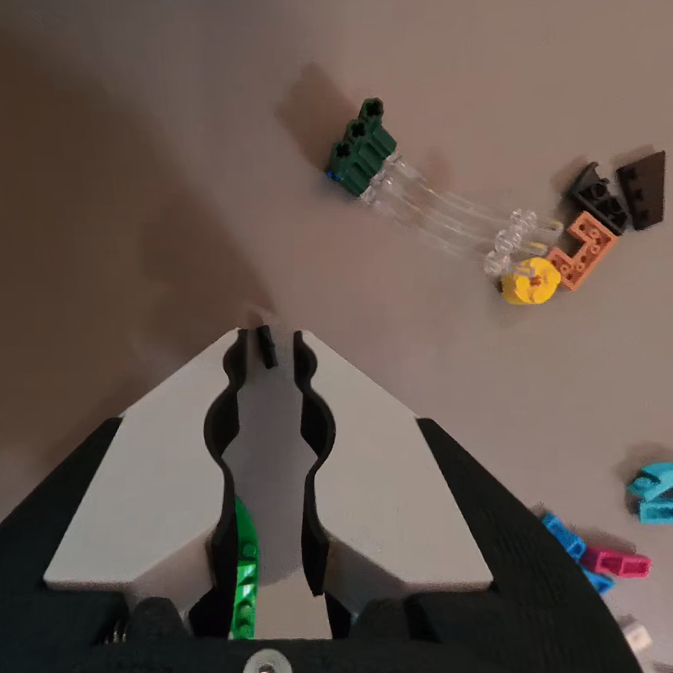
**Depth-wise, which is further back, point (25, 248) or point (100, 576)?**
I'd go with point (25, 248).

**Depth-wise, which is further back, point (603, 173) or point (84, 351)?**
I'd go with point (603, 173).

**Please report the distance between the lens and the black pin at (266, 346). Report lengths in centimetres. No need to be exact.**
About 16 centimeters from the camera.

